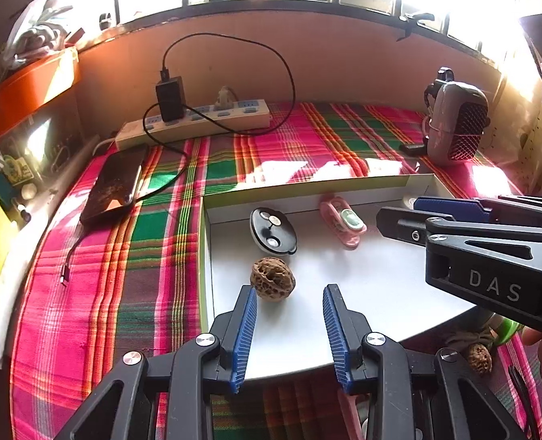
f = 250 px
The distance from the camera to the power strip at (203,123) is 35 cm.
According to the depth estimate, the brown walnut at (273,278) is 16 cm from the camera.
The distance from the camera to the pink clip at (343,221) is 20 cm.
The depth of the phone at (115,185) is 26 cm.
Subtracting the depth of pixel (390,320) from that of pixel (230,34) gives 20 cm.
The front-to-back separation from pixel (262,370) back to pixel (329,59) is 27 cm.
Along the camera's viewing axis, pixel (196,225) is 23 cm out.
